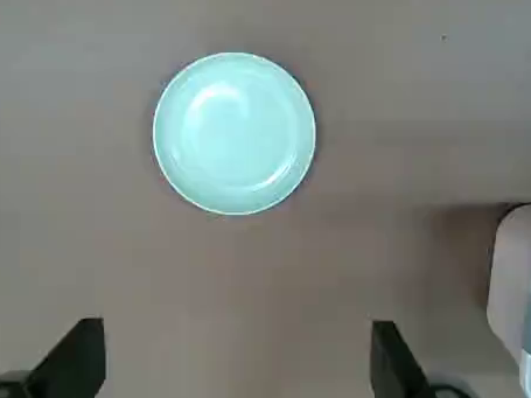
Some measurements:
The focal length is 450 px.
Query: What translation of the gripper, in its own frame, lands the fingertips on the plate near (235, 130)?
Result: 0.036 m left, then 0.061 m up, then 0.423 m forward
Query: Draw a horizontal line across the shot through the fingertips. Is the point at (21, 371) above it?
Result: no
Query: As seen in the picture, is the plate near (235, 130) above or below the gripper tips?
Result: above
